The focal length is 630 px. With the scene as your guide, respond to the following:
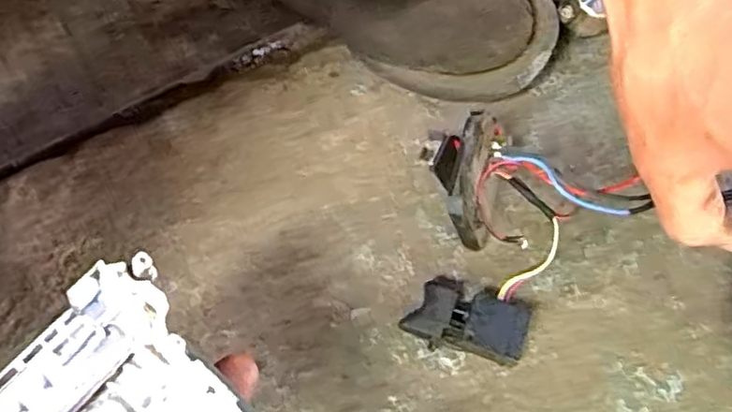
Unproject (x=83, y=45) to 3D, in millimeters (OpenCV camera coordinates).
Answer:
(-183, -104, 406)

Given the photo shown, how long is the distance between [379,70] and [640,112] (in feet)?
0.545

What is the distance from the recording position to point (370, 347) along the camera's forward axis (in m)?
0.314

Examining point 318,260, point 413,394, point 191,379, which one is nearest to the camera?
point 191,379

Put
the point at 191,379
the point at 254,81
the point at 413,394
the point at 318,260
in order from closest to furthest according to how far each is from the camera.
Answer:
1. the point at 191,379
2. the point at 413,394
3. the point at 318,260
4. the point at 254,81

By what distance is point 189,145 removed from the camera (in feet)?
1.209

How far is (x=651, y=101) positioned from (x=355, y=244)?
6.35 inches

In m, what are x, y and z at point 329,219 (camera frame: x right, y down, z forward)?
(-0.020, 0.007, 0.345)

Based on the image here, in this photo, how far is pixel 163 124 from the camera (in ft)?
1.234

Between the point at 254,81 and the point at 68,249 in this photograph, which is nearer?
the point at 68,249

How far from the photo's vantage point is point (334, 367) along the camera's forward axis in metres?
0.312

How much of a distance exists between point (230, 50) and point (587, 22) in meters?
0.221

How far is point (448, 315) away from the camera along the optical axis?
0.995 feet

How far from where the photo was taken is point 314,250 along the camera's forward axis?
0.337 metres

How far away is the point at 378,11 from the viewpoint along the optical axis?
0.336 m

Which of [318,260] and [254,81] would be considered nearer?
[318,260]

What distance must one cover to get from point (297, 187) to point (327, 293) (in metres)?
0.065

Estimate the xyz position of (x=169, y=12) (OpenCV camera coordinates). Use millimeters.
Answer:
(-131, -129, 419)

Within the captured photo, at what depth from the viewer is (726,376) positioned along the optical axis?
0.299 metres

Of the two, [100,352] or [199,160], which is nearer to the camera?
[100,352]

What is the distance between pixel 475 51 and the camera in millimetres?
332

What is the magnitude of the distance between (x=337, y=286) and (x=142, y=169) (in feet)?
0.448

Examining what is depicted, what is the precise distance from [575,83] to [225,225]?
8.76 inches
